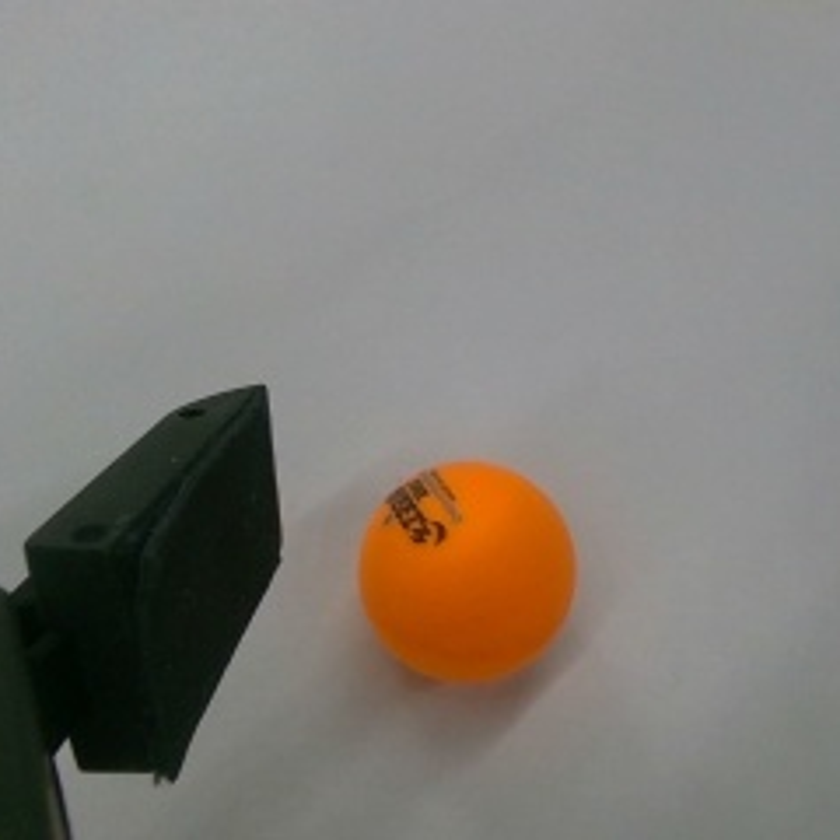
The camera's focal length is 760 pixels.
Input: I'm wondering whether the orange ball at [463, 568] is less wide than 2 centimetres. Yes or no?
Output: No
